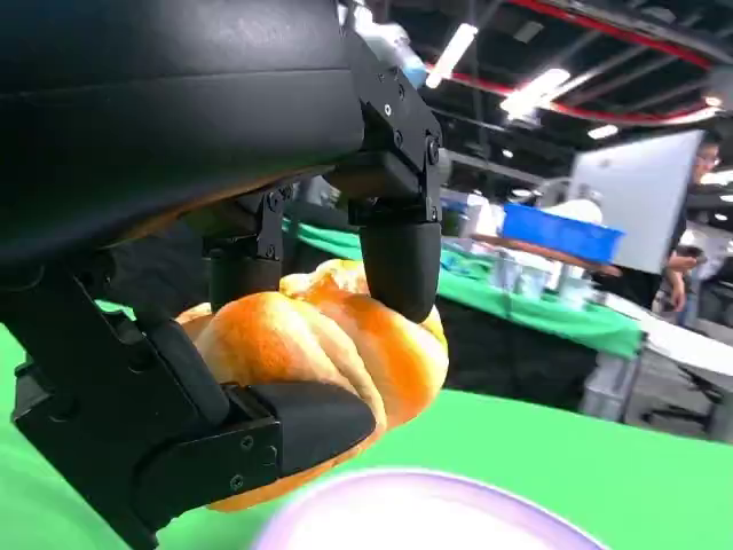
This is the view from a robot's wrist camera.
Query: Point to the blue bin.
Result: <561, 235>
Query: Camera distance of point <464, 112>? A rough figure will do.
Result: I'd estimate 493 cm.
